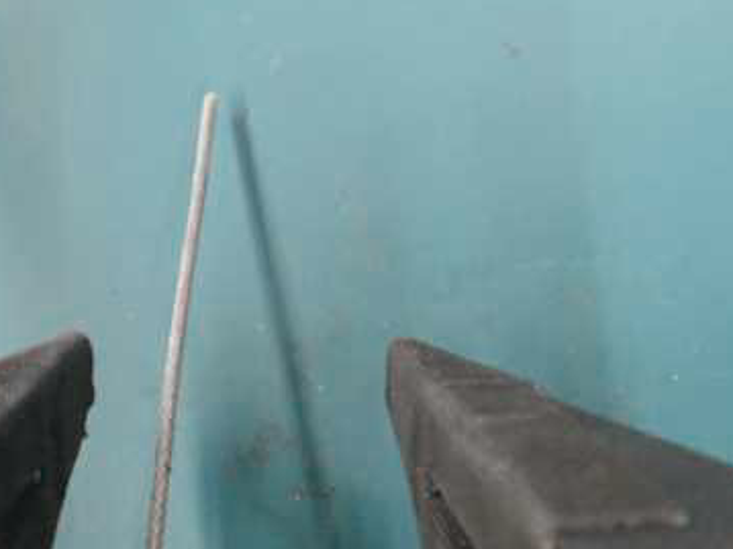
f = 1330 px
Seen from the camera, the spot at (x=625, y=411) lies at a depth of 193 mm.
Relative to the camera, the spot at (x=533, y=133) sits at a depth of 204 mm.
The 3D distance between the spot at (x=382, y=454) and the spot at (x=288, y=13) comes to 71 mm.
